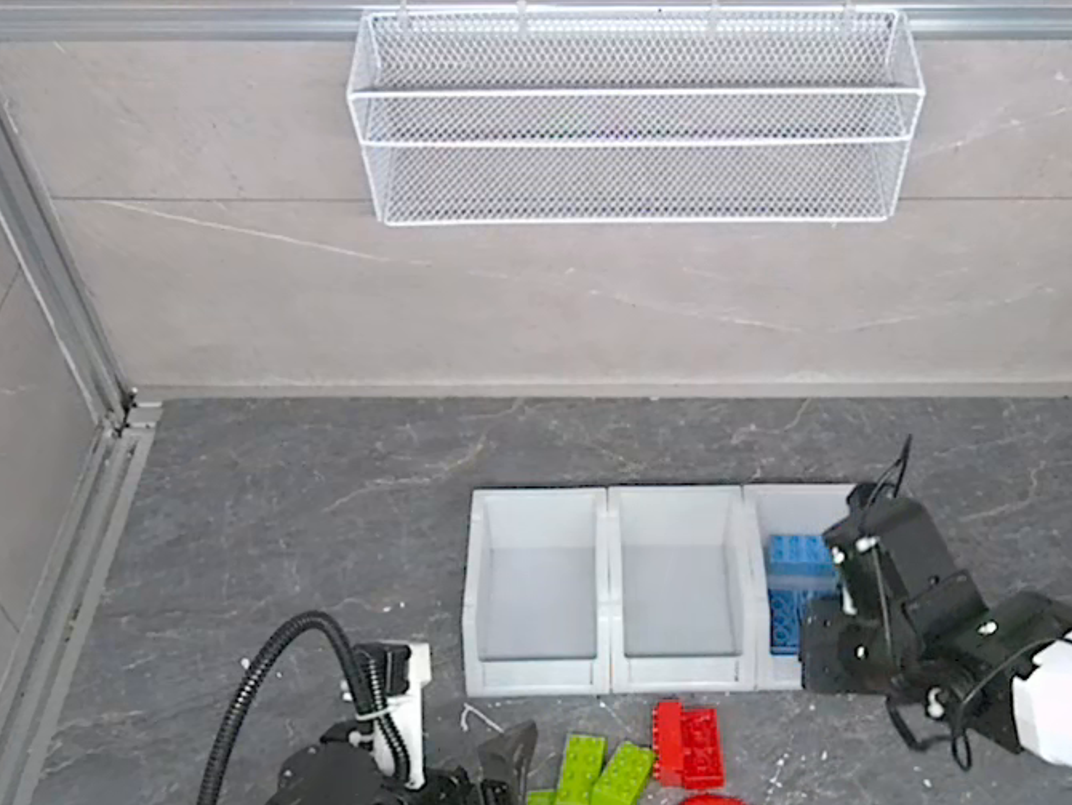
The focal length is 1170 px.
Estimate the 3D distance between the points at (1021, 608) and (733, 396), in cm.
61.3
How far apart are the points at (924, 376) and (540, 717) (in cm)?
58.1
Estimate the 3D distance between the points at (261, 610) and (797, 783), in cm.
50.3
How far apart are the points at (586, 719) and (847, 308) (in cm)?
50.8
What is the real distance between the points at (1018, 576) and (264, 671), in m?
0.734
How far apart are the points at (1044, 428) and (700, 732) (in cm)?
52.2
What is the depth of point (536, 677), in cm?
97.4
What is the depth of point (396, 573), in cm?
109.0
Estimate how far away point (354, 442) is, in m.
1.197
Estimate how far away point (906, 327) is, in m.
1.215
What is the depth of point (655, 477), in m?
1.164
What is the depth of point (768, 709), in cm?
99.7
